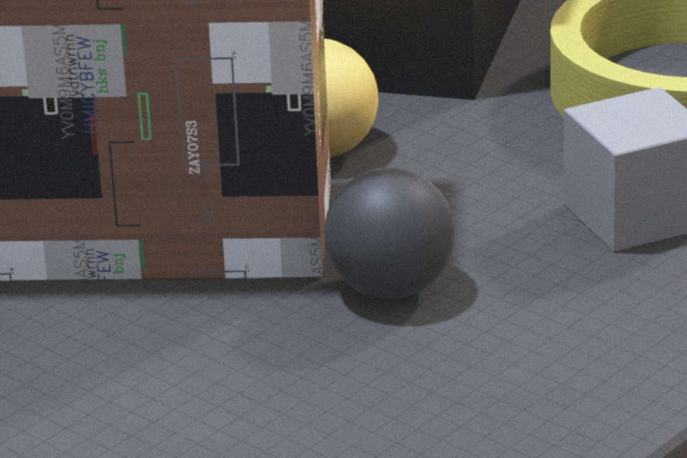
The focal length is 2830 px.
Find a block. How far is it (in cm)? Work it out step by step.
Position in the image: (627, 167)
Edges: (625, 95), (625, 248)
Size in the image = 248 - 95 = 153 px
Physical size: about 5.1 cm
Distance = focal length * physical size / size in the image = 2830 * 5.1 / 153 = 94.3 cm
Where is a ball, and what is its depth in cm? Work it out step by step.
Position in the image: (389, 232)
Edges: (389, 167), (389, 298)
Size in the image = 298 - 167 = 131 px
Physical size: about 3.9 cm
Distance = focal length * physical size / size in the image = 2830 * 3.9 / 131 = 84.3 cm
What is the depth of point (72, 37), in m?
0.837
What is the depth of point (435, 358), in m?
0.832
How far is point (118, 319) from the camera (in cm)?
85.8
